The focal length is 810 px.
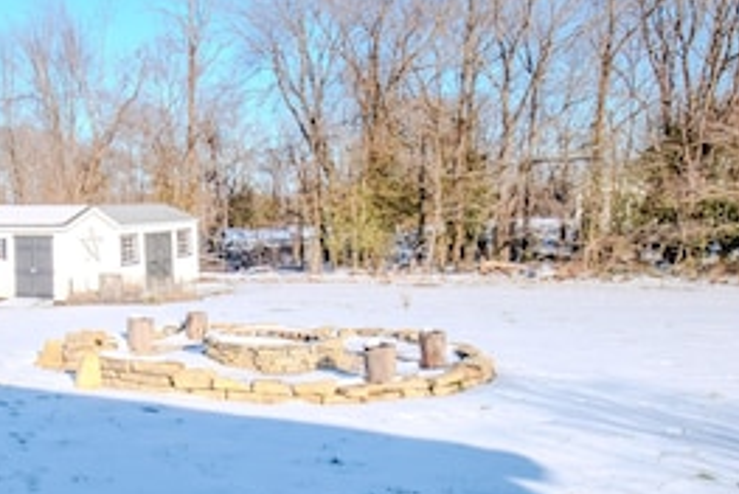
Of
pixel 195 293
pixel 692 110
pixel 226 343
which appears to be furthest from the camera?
pixel 692 110

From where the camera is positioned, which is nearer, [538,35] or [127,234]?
[127,234]

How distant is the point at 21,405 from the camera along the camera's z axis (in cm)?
738

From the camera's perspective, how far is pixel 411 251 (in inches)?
1125

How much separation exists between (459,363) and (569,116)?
65.5 feet

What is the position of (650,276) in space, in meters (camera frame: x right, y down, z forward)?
(7.23, 0.88, 24.01)

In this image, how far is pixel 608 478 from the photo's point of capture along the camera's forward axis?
20.1 feet

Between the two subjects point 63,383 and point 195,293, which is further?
point 195,293

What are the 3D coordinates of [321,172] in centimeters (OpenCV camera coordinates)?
(-186, -257, 2883)

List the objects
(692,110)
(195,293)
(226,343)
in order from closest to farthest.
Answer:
(226,343) < (195,293) < (692,110)

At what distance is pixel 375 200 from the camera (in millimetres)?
26902

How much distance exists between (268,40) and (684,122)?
1352cm

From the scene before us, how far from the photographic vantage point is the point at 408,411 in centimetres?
786

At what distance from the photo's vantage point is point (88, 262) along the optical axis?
62.2 ft

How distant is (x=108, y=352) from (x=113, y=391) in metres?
2.35

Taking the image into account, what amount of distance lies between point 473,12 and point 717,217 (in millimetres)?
9715

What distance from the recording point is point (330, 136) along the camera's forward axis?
29.4 meters

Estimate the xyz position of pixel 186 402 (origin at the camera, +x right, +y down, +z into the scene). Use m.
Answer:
(-1.85, 1.57, 7.85)

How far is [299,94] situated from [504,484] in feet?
81.9

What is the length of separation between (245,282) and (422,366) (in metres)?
14.2

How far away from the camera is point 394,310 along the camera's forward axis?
54.5 feet

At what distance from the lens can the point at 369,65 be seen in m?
29.4

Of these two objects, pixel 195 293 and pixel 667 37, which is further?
pixel 667 37
